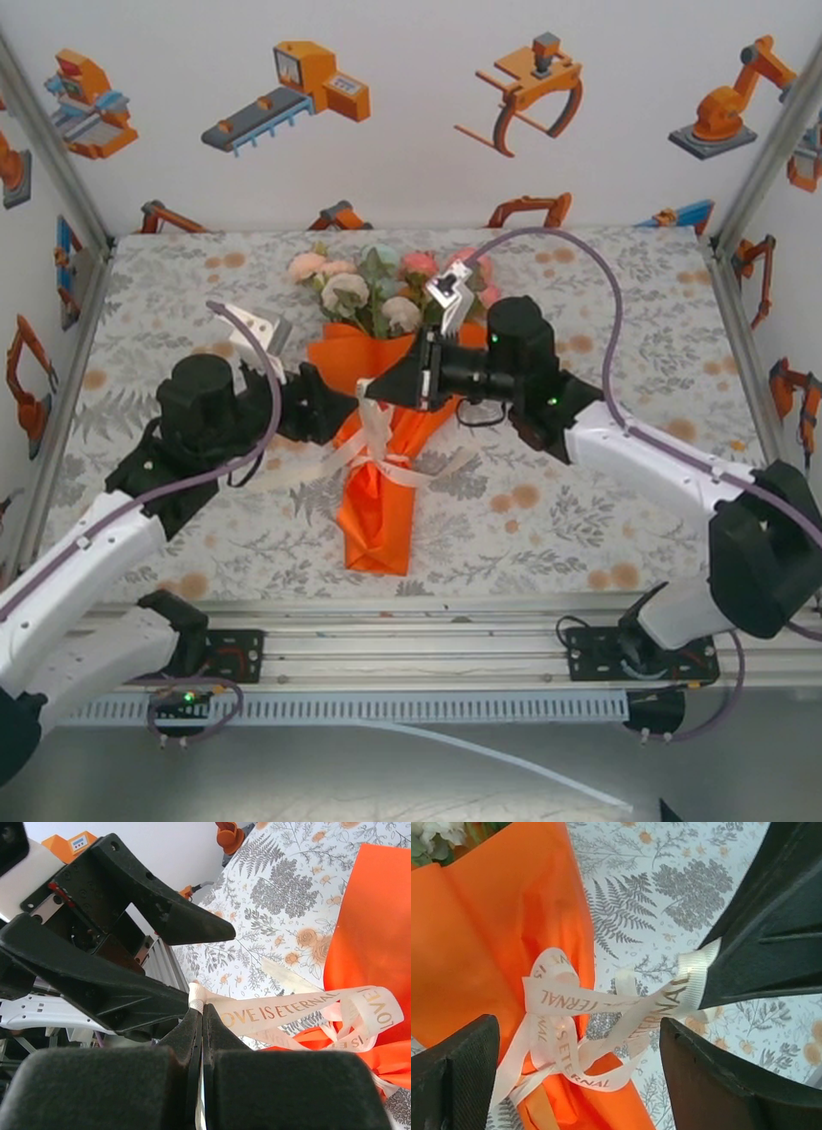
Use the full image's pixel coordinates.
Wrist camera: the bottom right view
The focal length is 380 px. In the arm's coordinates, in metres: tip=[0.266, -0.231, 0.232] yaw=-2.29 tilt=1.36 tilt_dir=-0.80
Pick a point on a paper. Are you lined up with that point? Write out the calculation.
Paper: pixel (454, 947)
Spot straight below the gripper: (509, 1096)
Offset right in the image: about -0.058 m
Offset up in the image: about 0.097 m
Image right, in the arm's axes = (cos(yaw), sin(yaw)) = (cos(-2.29), sin(-2.29)) = (-0.659, -0.752)
Image up, in the arm's axes = (-sin(yaw), cos(yaw)) = (0.752, -0.659)
Move = offset right * image right + offset up * image up = -0.058 * (-0.659, -0.752) + 0.097 * (0.752, -0.659) = (0.111, -0.020) m
New position = tip + move = (0.266, -0.231) + (0.111, -0.020) = (0.377, -0.251) m
Distance to move = sqrt(0.111^2 + (-0.020)^2) = 0.113 m
Lined up (within 0.02 m)? 0.113 >= 0.02, so no
